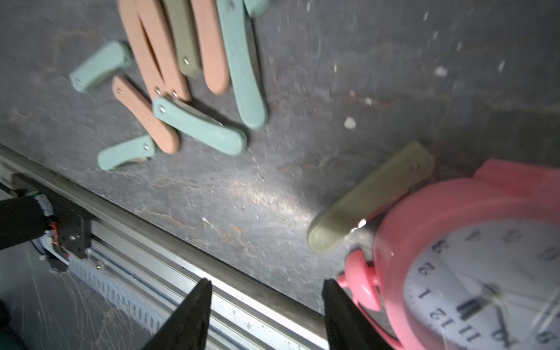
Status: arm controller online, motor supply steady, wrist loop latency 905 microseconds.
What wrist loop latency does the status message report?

The reported wrist loop latency is 905 microseconds.

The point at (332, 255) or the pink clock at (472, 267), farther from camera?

The point at (332, 255).

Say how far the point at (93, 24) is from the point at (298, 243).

About 317 mm.

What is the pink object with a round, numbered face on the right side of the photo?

It is a clock.

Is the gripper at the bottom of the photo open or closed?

The gripper is open.

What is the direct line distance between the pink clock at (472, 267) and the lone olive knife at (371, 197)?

About 59 mm.

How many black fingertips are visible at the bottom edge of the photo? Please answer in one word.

Two

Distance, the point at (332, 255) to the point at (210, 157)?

About 139 mm.

